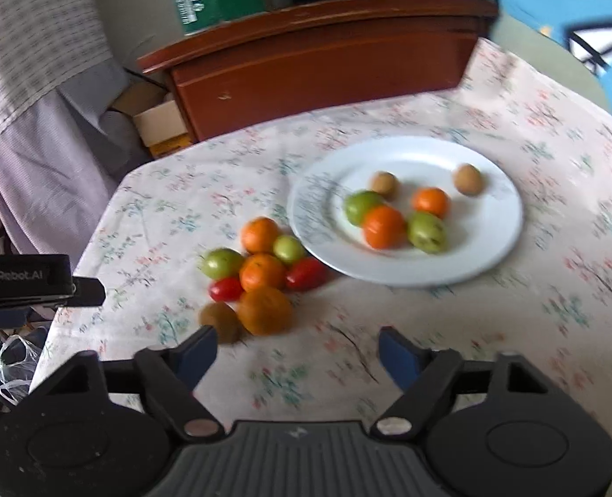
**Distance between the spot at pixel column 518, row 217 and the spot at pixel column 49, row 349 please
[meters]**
around 0.44m

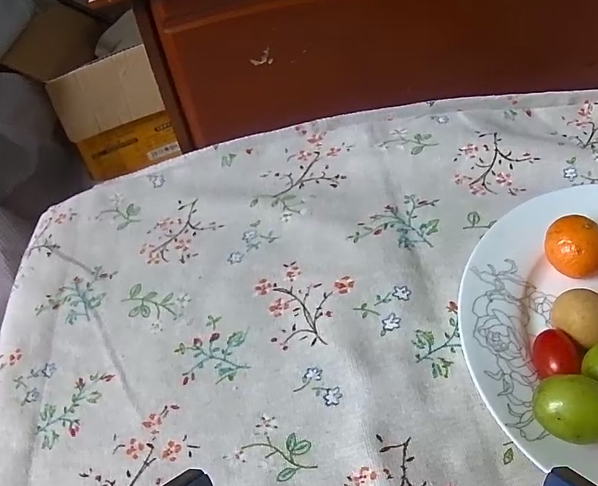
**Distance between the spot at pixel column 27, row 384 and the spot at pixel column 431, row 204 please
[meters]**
around 0.26m

